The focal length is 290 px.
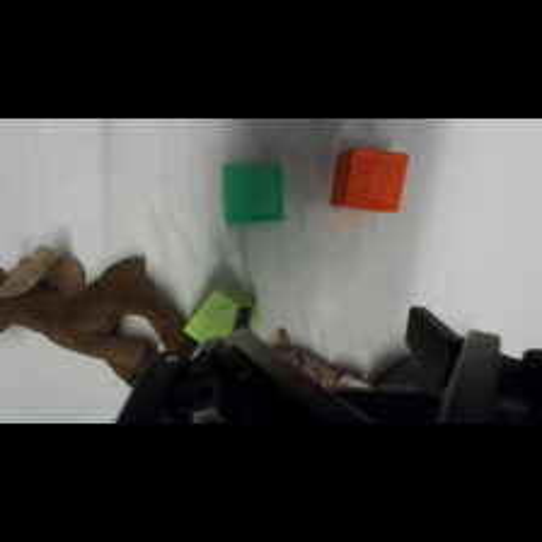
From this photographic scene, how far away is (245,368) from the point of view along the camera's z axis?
0.323 feet

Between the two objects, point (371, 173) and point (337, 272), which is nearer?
point (371, 173)

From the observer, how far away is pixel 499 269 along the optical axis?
366mm

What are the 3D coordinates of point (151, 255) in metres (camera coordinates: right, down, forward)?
(-0.135, -0.022, 0.327)

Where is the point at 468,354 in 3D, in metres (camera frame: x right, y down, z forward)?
(0.063, 0.026, 0.094)

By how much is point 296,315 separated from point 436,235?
0.634 ft

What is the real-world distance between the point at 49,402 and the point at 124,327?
135 millimetres

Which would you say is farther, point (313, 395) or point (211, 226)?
point (211, 226)

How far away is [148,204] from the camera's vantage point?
0.316m

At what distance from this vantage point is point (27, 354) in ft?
1.105

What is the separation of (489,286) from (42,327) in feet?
1.670

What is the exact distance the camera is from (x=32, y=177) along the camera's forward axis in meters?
0.301

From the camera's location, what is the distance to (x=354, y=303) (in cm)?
35.9

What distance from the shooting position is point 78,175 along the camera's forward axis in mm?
304

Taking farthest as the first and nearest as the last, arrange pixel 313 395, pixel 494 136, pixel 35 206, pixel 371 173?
1. pixel 494 136
2. pixel 35 206
3. pixel 371 173
4. pixel 313 395

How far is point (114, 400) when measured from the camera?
0.358 meters

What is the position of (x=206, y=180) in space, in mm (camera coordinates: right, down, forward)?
(-70, -102, 315)

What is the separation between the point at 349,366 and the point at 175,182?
0.996 ft

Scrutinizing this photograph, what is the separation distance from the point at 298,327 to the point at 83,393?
271 millimetres

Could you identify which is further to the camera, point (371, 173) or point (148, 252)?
point (148, 252)

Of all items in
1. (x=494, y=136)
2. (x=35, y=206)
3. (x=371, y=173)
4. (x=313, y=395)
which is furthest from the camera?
(x=494, y=136)

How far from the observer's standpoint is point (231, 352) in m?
0.106

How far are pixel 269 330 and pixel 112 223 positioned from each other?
0.213 m
